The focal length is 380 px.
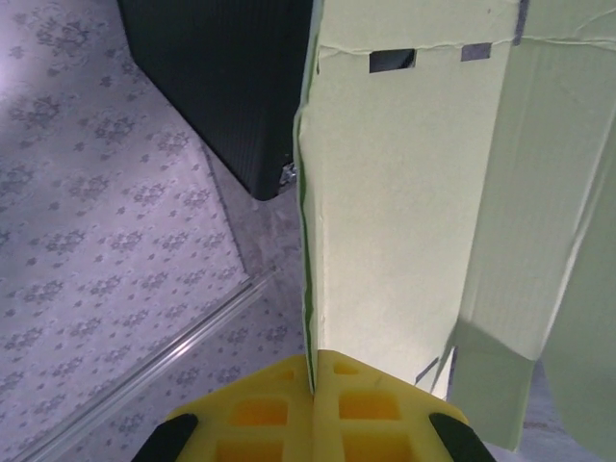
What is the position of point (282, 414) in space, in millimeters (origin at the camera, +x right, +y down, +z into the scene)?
(-5, 35, 71)

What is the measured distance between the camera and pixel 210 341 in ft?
2.719

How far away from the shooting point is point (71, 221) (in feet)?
1.668

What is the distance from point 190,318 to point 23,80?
547 millimetres

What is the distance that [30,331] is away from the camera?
1.831ft

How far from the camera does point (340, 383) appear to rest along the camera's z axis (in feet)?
0.246

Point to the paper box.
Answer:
[404,211]

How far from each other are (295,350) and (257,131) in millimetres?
628

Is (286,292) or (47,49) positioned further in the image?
(286,292)

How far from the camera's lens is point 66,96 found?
16.65 inches

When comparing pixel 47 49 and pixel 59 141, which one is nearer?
pixel 47 49

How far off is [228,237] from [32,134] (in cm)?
38.6

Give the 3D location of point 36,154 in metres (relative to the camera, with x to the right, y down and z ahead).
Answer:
(-0.319, -0.090, 0.434)

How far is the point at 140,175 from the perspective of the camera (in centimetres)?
54.2

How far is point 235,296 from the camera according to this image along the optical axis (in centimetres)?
86.4

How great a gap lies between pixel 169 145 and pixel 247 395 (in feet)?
1.761

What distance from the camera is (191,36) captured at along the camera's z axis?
249 mm

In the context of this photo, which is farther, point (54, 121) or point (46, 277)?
point (46, 277)
